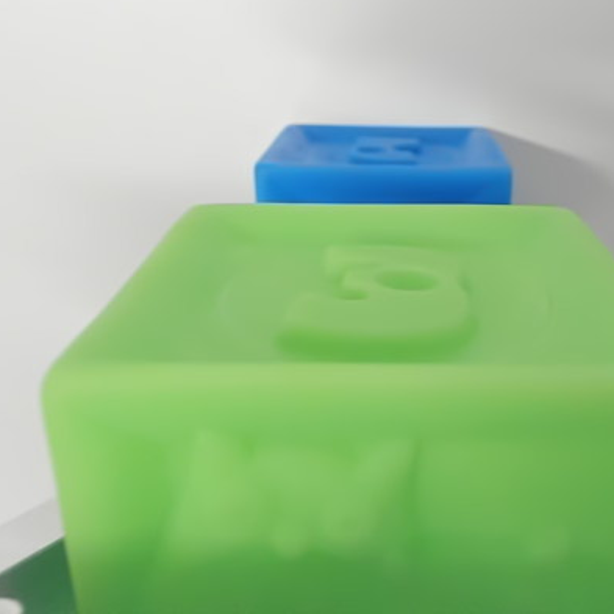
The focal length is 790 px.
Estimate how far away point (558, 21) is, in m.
0.199
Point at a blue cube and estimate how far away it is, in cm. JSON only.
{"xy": [314, 161], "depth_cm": 16.7}
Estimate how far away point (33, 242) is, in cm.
21.8
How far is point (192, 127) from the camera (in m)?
0.208
